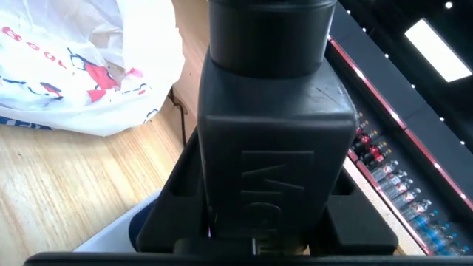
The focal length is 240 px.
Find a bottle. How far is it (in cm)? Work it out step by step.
Location: (416, 209)
Endpoints: (403, 216), (429, 201)
Apparent size = √((429 − 403)² + (216 − 201)²) = 30 px
Real size ≈ 22.2 cm
Distance from the camera = focal length × real size / apparent size = 240 × 22.2 / 30 = 177.6 cm
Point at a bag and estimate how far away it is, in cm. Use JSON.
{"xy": [92, 58], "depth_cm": 29.4}
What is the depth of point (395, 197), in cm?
173.7
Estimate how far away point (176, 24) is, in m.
0.51
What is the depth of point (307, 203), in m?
0.07
